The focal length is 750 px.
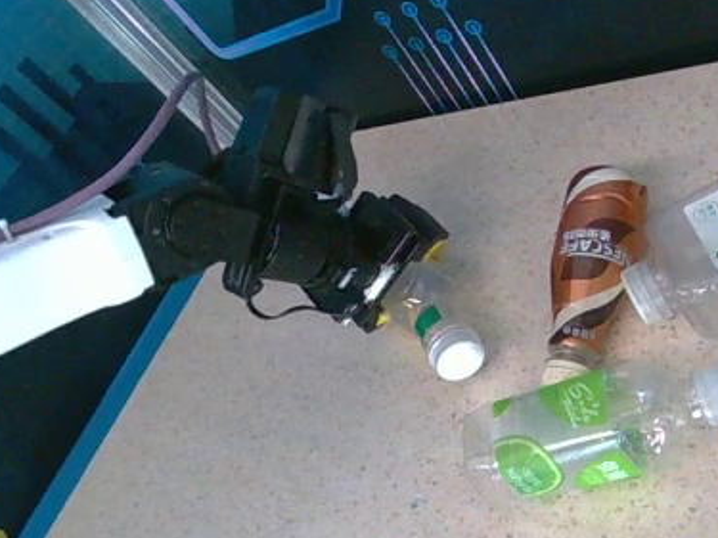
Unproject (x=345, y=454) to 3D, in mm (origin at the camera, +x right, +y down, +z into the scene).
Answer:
(-11, 150, 602)

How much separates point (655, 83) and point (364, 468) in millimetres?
412

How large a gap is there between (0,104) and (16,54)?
0.203 ft

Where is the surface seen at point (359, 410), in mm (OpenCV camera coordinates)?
(0, 118, 624)

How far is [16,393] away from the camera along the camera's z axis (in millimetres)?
854

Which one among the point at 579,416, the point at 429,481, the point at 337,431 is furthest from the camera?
the point at 337,431

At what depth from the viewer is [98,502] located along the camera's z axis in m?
0.775

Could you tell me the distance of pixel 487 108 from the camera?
78.3 centimetres

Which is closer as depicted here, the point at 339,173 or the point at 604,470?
the point at 604,470

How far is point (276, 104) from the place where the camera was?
1.571 ft

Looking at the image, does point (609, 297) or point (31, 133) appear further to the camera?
point (31, 133)

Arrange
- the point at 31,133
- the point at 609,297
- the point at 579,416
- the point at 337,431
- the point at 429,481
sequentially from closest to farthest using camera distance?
the point at 579,416 → the point at 609,297 → the point at 429,481 → the point at 337,431 → the point at 31,133

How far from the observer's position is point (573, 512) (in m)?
0.456

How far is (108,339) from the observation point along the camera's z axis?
93.0 cm

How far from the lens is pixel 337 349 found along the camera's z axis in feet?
2.270

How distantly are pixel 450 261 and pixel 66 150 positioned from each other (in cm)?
50.7

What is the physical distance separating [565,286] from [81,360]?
24.76 inches

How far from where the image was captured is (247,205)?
0.474m

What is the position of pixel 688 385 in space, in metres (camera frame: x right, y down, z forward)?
(0.185, 0.066, 0.416)

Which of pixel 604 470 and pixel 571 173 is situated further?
pixel 571 173

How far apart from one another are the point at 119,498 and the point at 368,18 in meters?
0.553

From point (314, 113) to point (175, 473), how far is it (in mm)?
411

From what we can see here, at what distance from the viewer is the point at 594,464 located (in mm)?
424
